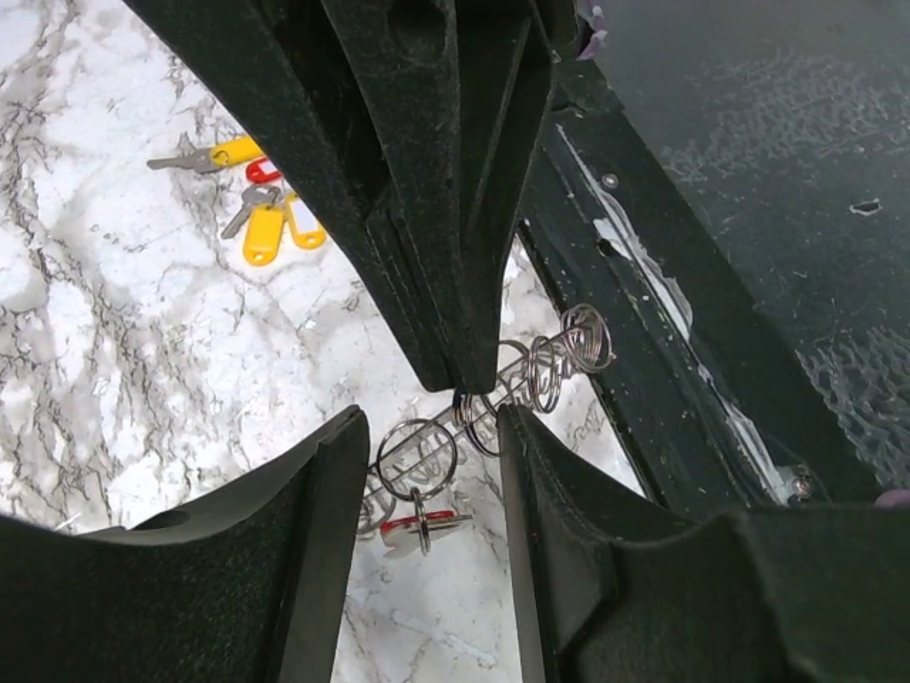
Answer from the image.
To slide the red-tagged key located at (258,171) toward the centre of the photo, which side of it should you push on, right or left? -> left
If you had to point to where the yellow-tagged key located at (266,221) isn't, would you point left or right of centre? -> right
